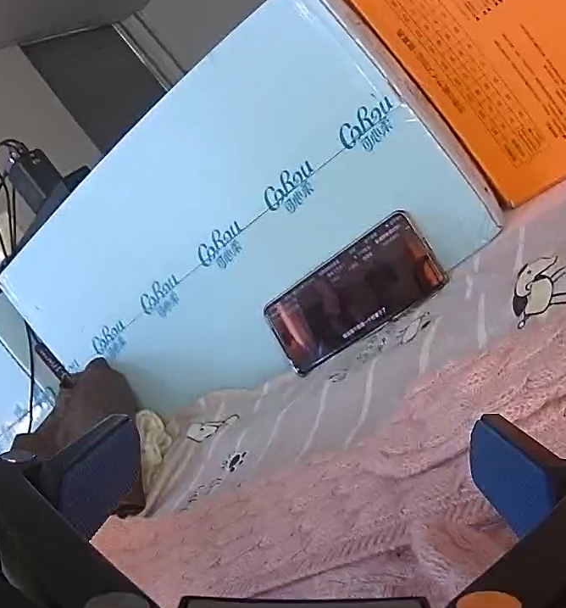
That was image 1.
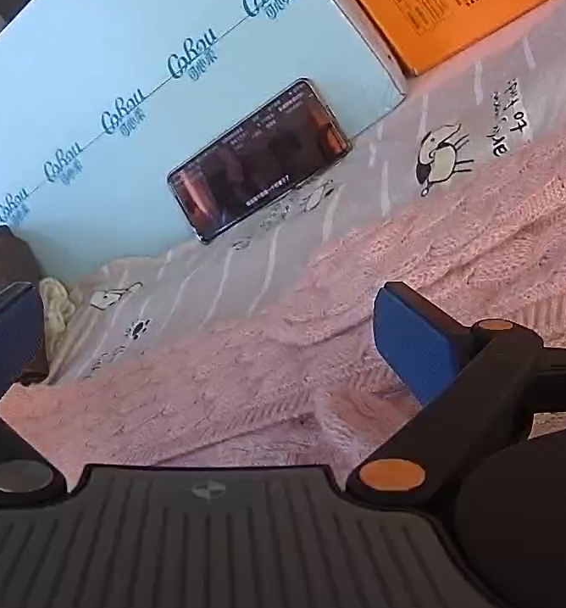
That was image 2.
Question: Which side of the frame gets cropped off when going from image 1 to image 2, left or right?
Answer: left

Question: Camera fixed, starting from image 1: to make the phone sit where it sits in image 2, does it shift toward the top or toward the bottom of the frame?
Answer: toward the top

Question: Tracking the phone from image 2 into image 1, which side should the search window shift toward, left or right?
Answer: right

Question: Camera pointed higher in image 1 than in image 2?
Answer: yes

